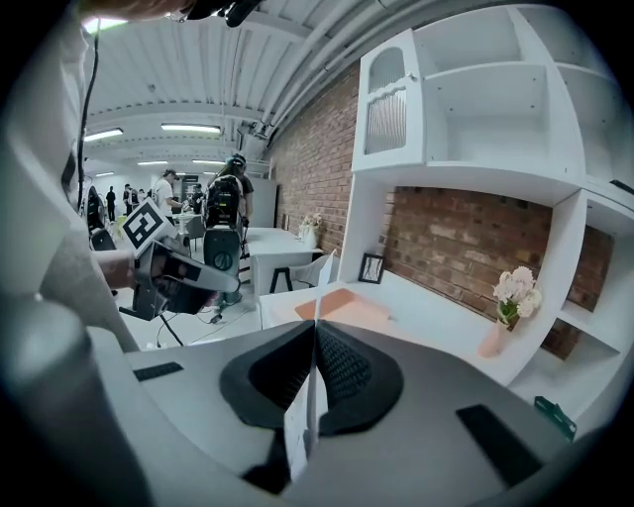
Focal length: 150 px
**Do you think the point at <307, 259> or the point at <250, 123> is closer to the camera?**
the point at <307, 259>

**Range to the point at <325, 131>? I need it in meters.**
1.27 m

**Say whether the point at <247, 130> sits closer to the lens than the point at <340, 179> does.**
no

